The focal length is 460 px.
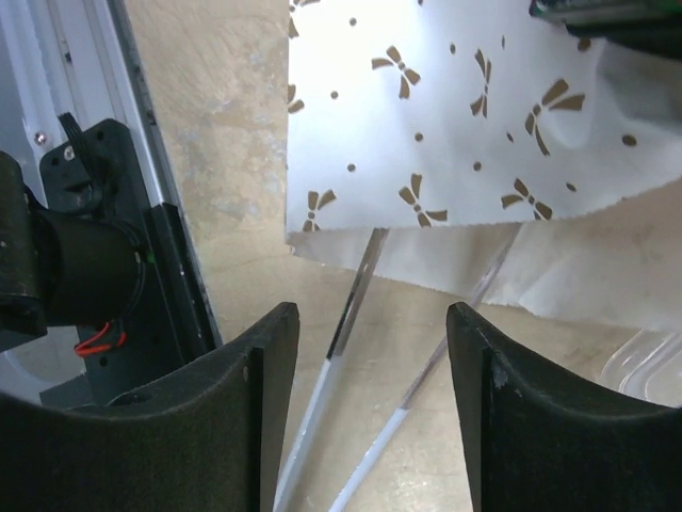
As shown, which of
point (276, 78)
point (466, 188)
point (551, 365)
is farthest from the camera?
point (276, 78)

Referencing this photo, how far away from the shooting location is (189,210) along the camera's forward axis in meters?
0.30

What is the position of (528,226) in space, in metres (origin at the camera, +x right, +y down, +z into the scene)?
(0.092, -0.014, 0.220)

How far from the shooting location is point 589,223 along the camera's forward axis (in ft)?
0.68

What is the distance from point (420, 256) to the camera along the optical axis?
24.0 centimetres

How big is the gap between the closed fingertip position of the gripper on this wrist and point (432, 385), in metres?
0.11

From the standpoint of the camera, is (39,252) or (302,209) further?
(39,252)

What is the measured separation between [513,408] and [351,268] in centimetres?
18.1

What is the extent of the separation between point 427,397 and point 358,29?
17.5cm

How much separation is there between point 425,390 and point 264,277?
11.2cm

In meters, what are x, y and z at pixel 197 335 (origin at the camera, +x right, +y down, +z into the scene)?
(-0.085, 0.048, 0.282)

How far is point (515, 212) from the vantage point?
0.373 ft

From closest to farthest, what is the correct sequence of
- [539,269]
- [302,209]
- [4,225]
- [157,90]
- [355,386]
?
[302,209], [4,225], [539,269], [355,386], [157,90]

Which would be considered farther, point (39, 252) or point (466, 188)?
point (39, 252)

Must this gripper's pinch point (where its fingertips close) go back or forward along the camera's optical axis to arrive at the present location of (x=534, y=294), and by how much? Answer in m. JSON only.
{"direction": "forward", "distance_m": 0.070}

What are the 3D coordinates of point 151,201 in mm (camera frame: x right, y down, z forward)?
(-119, -35, 302)

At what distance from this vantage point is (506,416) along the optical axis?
3.18 inches

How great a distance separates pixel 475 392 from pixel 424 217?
0.170 ft

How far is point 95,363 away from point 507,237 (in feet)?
0.85

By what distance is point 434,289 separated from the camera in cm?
23.9

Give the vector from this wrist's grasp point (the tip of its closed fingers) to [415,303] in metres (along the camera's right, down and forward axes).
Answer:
(0.029, 0.007, 0.093)

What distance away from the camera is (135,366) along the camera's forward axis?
11.25 inches

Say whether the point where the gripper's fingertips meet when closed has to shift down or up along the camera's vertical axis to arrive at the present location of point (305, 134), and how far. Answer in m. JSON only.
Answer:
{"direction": "up", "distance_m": 0.056}

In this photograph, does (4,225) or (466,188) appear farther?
(4,225)

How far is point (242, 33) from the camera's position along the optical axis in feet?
0.97

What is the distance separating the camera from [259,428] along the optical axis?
10.2 cm

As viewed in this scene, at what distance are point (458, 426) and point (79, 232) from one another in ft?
0.74
